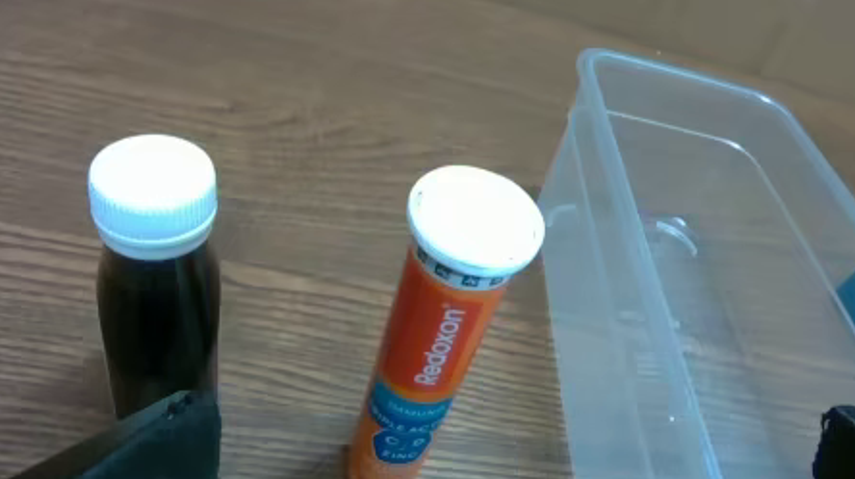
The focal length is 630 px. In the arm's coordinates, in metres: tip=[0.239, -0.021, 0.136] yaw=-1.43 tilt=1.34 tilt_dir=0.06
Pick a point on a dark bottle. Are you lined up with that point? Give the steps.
Dark bottle: pixel (153, 170)
Spot straight below the gripper: below the image
Error right in the image ≈ -0.085 m
Error up in the image ≈ 0.076 m
Image right, in the arm's axes = (cos(yaw), sin(yaw)) = (cos(-1.43), sin(-1.43)) = (0.140, -0.990)
Image up, in the arm's axes = (-sin(yaw), cos(yaw)) = (0.990, 0.140)
Move = error right × image right + error up × image up = -0.085 × (0.140, -0.990) + 0.076 × (0.990, 0.140) = (0.063, 0.095) m
New position = tip + move = (0.239, -0.021) + (0.063, 0.095) = (0.302, 0.074) m
Length of the move = √(0.063² + 0.095²) = 0.114 m
Lined up (within 0.02 m)? 0.114 ≥ 0.02, so no
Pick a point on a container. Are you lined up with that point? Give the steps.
Container: pixel (709, 237)
Spot straight below the gripper: below the image
Error right in the image ≈ 0.178 m
Error up in the image ≈ 0.245 m
Image right, in the arm's axes = (cos(yaw), sin(yaw)) = (cos(-1.43), sin(-1.43)) = (0.140, -0.990)
Image up, in the arm's axes = (-sin(yaw), cos(yaw)) = (0.990, 0.140)
Move = error right × image right + error up × image up = 0.178 × (0.140, -0.990) + 0.245 × (0.990, 0.140) = (0.267, -0.142) m
New position = tip + move = (0.239, -0.021) + (0.267, -0.142) = (0.506, -0.163) m
Length of the move = √(0.267² + (-0.142)²) = 0.302 m
Lined up (within 0.02 m)? 0.302 ≥ 0.02, so no
